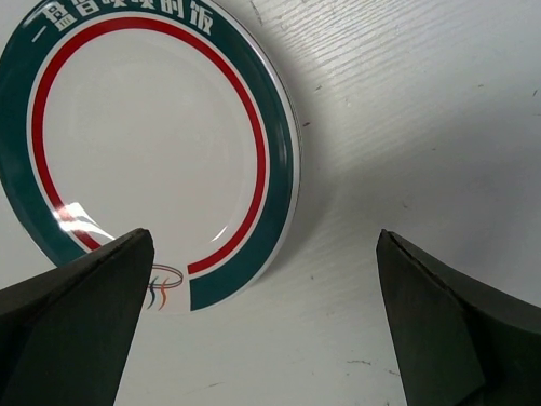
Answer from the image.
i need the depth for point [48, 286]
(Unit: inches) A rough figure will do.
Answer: around 4 in
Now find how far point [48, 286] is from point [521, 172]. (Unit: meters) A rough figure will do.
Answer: around 0.22 m
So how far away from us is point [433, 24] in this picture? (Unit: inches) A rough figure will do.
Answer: around 8 in
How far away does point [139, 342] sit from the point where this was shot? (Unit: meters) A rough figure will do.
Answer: around 0.33 m
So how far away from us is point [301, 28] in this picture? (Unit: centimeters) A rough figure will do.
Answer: around 23 cm
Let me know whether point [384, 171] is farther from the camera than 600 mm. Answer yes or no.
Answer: no
